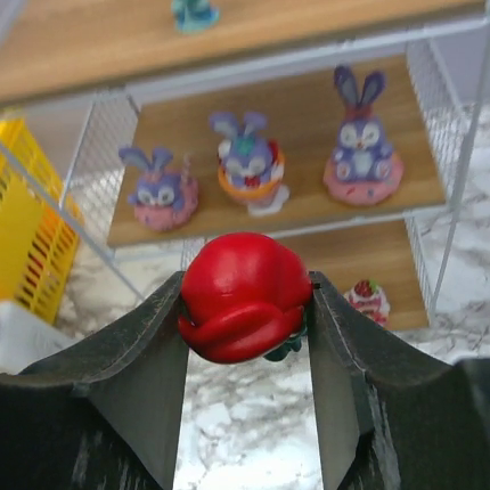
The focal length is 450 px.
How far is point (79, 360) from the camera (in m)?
0.078
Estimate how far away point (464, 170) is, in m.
0.311
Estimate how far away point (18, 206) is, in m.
0.585
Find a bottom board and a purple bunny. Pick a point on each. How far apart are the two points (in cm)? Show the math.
Bottom board: at (374, 252), depth ~ 60.1 cm
Purple bunny: at (361, 153), depth ~ 33.9 cm
Offset in the image plane ~ 11.7 cm
Depth offset = 60.1 - 33.9 = 26.2 cm
Distance = sqrt(offset in the image plane**2 + depth offset**2) = sqrt(11.7**2 + 26.2**2) = 28.7 cm
